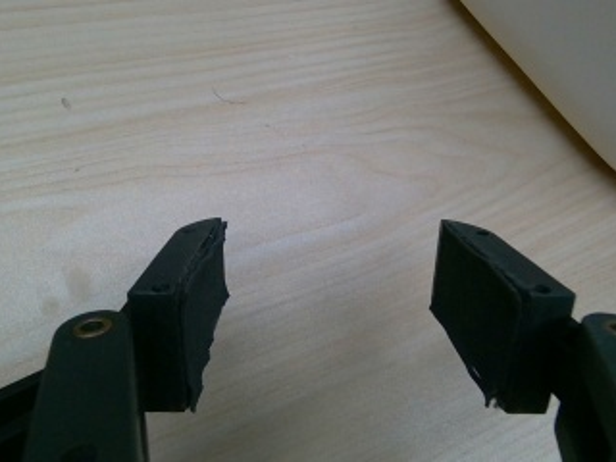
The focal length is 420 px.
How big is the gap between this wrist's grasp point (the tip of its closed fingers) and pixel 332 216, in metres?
0.03

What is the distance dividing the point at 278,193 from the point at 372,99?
2.35 inches

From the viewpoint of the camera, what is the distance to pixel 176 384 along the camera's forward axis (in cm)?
7.1

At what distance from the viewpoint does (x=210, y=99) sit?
0.501ft

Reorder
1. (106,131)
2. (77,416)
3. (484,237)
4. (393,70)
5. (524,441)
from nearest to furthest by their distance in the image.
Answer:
(77,416) < (484,237) < (524,441) < (106,131) < (393,70)

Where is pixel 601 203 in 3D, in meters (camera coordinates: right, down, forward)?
(0.110, -0.010, 0.158)

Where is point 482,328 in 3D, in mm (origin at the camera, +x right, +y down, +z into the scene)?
(34, 19, 82)

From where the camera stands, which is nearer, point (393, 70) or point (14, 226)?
point (14, 226)

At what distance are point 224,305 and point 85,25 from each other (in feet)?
0.42

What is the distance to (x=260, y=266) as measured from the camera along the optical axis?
125mm

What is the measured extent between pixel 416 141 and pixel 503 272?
0.09 metres

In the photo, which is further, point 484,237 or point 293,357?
point 293,357

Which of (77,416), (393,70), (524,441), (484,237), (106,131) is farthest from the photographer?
(393,70)

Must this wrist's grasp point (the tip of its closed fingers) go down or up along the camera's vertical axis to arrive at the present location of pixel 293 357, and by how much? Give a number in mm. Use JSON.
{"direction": "down", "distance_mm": 27}

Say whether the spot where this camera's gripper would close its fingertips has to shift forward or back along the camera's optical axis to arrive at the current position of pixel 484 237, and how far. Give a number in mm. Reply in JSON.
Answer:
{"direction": "back", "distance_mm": 25}

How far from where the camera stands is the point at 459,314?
91 millimetres

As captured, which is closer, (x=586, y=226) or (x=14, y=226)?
(x=14, y=226)

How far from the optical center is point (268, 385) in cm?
10.9

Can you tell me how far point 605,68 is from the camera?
147 millimetres

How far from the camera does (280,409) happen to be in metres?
0.11

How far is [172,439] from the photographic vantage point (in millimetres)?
100

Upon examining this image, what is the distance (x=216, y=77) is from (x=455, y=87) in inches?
3.86

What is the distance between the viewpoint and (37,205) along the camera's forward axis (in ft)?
0.40

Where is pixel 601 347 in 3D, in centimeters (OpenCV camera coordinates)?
(4.4, 1.7, 6.3)

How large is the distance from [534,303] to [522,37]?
143 mm

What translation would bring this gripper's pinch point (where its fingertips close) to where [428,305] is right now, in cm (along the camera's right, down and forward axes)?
(3.0, 1.5, 1.4)
